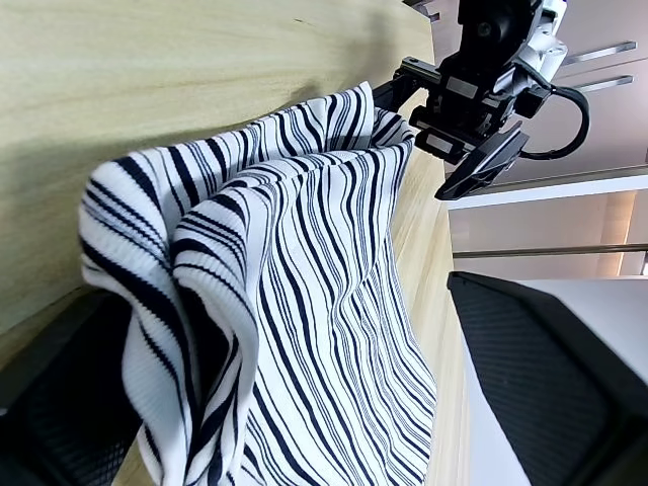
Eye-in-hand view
So which is further, the spot at pixel (24, 328) or the spot at pixel (545, 92)? the spot at pixel (545, 92)
Roughly how far is the spot at pixel (24, 328) from the spot at pixel (241, 245) in the actual scene? No need to be exact. 5 cm
Given 3 cm, is the spot at pixel (35, 350) nearer the camera than that? (Y/N) N
Which one's further back, the spot at pixel (76, 20) or the spot at pixel (42, 394)? the spot at pixel (76, 20)
Range to the spot at pixel (241, 245)? No need to be exact. 8 cm
Please give distance of the spot at pixel (42, 394) from the spot at pixel (57, 266). No need to be exact. 3 cm
depth from camera for the spot at pixel (57, 266)
No need to be exact. 7 cm
